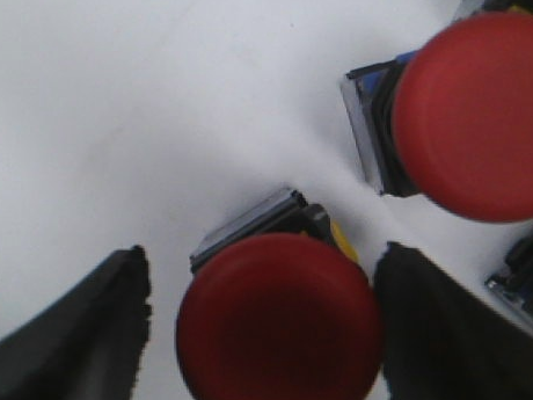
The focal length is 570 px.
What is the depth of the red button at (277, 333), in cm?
10.5
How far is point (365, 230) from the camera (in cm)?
18.0
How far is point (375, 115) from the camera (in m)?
0.149
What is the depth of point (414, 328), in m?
0.100
